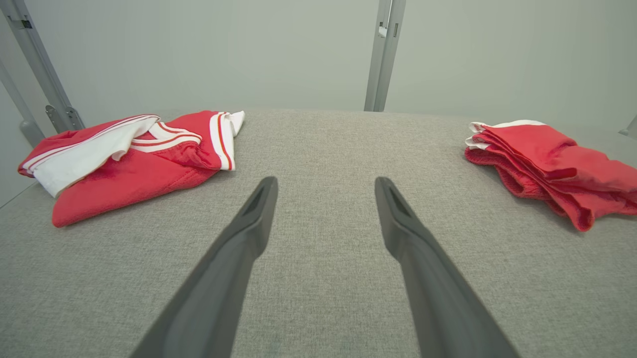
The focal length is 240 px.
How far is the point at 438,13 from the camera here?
0.66 m

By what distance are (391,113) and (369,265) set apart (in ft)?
1.15

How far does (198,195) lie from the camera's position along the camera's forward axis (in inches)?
10.00

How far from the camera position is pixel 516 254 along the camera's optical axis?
0.690 feet

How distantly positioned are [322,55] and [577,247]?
2.233ft

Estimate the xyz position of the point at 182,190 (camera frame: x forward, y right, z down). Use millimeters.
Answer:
(259, -147, 21)

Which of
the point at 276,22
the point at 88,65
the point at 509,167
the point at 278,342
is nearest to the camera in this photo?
the point at 278,342

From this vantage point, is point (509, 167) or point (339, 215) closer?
point (339, 215)

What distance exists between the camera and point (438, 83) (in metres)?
0.77

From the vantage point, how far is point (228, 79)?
2.437 ft

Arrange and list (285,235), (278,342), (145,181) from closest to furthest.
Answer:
(278,342), (285,235), (145,181)

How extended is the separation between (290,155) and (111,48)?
0.76m

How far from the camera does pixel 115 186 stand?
0.780ft

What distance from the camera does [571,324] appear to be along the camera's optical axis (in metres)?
0.17

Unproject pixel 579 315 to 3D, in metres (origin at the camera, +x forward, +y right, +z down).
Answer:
(0.174, 0.200, 0.112)

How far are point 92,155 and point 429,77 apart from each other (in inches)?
32.37

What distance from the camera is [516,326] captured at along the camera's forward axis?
16.9cm

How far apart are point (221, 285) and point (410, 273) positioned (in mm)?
54

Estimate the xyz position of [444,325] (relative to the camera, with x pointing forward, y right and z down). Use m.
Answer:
(0.054, 0.029, 0.035)

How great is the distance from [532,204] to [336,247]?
0.23 metres

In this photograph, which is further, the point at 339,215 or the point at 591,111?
the point at 591,111

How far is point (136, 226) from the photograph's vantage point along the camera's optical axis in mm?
220

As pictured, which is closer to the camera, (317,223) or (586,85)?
(317,223)
